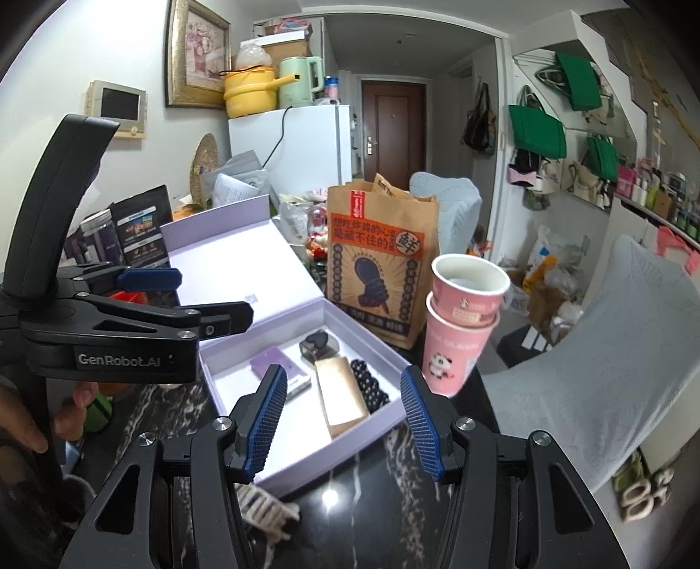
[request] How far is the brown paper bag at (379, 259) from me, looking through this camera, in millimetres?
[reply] 373 mm.
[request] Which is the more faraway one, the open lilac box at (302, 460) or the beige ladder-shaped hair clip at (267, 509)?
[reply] The open lilac box.
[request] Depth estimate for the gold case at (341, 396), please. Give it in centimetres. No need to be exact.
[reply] 29 cm.
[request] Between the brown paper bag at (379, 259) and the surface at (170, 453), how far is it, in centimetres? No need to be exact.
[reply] 34 cm.
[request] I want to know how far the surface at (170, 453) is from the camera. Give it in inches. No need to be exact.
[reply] 2 in.
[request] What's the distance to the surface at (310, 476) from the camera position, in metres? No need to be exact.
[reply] 0.23 m.
